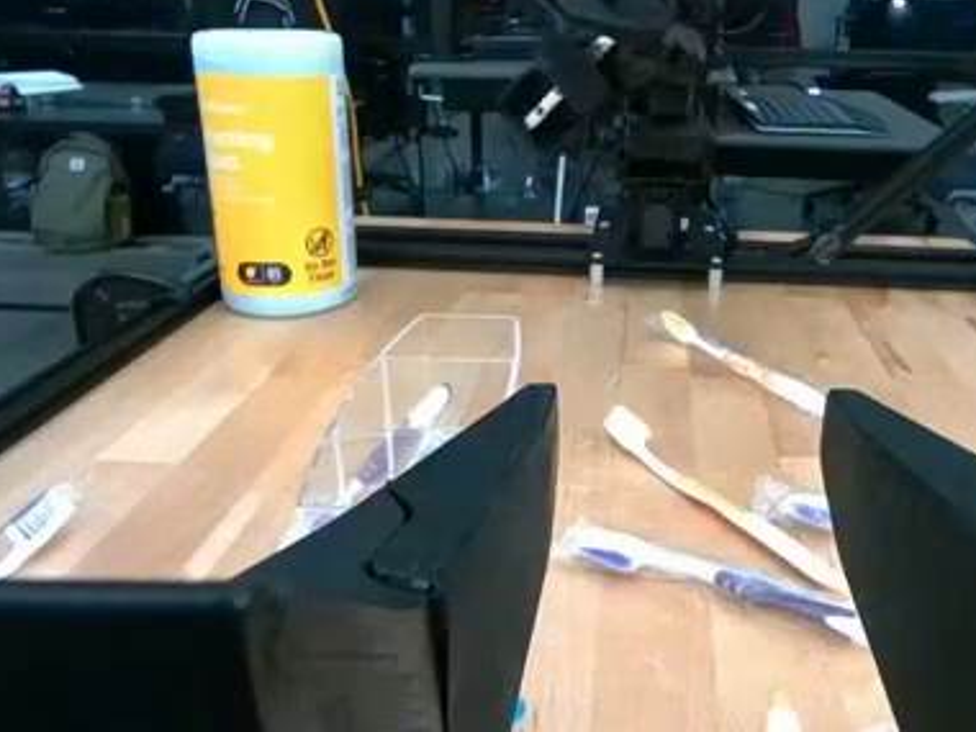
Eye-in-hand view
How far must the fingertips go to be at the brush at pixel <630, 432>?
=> The gap is 39.6cm.
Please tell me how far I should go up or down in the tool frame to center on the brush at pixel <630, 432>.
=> It's 20.2cm down in the gripper's frame.
